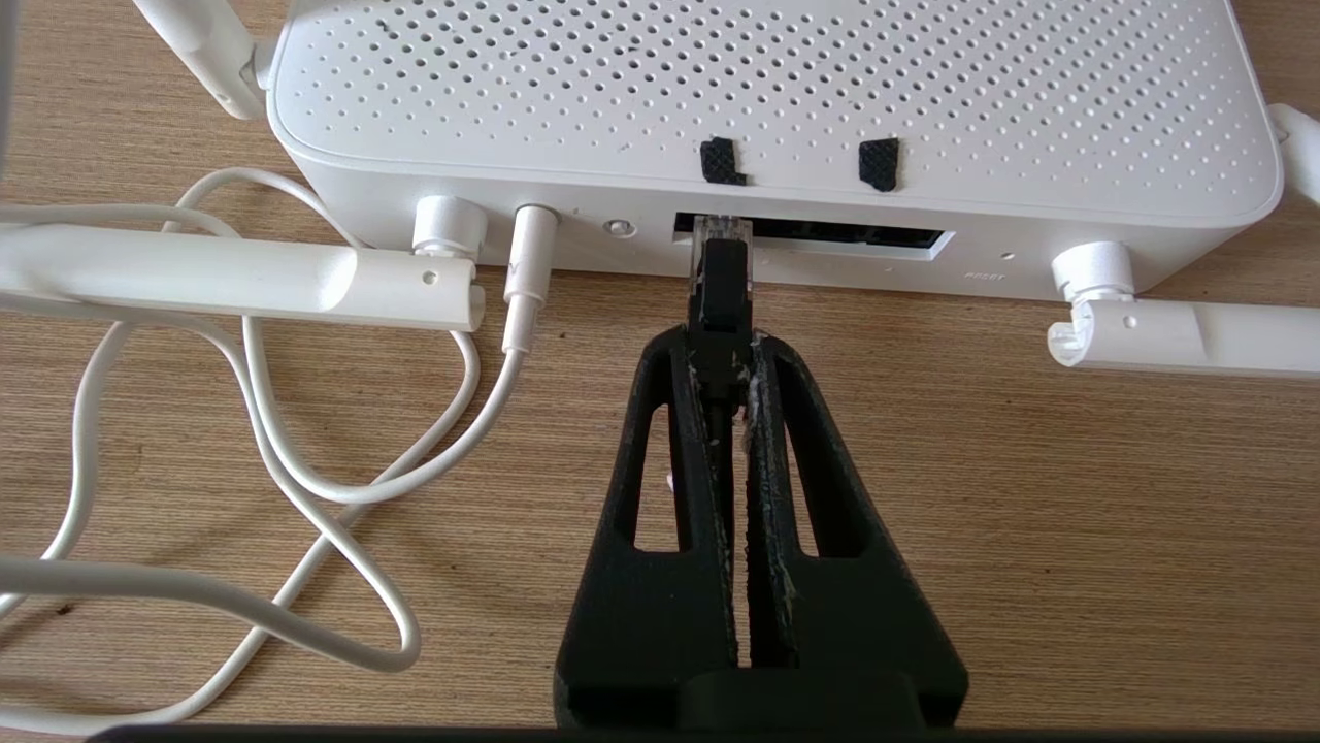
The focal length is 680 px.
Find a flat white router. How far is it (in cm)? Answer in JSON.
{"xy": [763, 104], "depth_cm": 12.9}
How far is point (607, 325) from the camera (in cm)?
14.9
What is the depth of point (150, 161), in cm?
15.6
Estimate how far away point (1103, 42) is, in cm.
13.7
